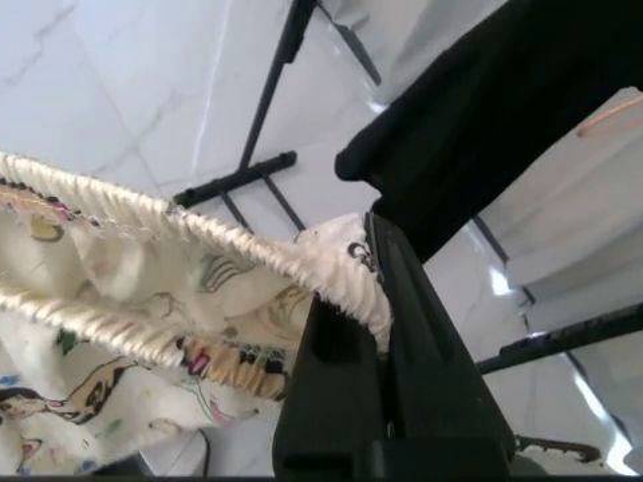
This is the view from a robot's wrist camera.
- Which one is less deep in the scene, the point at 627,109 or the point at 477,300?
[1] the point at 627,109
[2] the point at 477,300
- 1
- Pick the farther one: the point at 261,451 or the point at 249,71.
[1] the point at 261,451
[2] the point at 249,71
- 2
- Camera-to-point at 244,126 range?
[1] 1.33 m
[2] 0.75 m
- 1
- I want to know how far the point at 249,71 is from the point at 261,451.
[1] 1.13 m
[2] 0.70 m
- 1
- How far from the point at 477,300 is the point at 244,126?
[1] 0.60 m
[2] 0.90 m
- 2
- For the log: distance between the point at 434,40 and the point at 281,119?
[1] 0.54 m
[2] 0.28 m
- 1
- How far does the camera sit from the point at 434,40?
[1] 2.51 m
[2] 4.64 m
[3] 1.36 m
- 3
